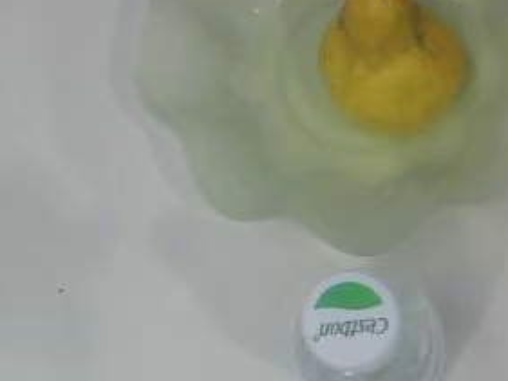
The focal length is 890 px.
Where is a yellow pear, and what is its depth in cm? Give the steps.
Pixel: (393, 64)
Opposite edges: (340, 10), (439, 113)
Size in pixels = √((439 - 340)² + (113 - 10)²) = 143 px
Physical size ≈ 7.1 cm
Distance = focal length × physical size / size in pixels = 890 × 7.1 / 143 = 44.2 cm
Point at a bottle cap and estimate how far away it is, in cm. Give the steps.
Pixel: (349, 325)
Opposite edges: (349, 273), (349, 371)
Size in pixels = 371 - 273 = 98 px
Physical size ≈ 3.1 cm
Distance = focal length × physical size / size in pixels = 890 × 3.1 / 98 = 28.2 cm
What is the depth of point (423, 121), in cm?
44.6
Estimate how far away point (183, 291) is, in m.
0.47
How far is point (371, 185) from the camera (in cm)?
46.3
